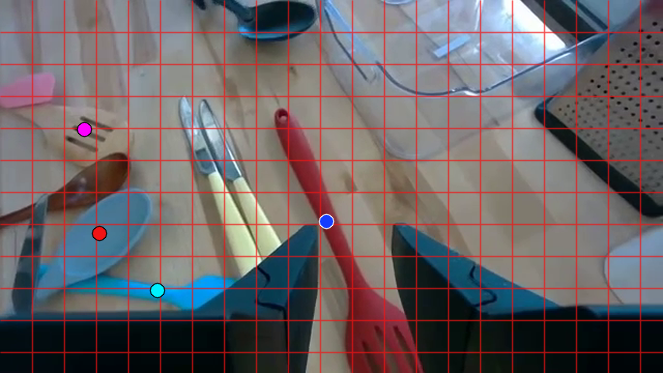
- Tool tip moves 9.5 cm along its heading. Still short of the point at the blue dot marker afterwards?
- Yes
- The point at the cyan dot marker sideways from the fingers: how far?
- 14.8 cm left
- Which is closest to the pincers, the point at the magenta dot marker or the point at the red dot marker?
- The point at the red dot marker
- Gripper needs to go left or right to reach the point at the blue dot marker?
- Left
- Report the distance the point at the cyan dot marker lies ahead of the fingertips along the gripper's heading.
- 12.2 cm
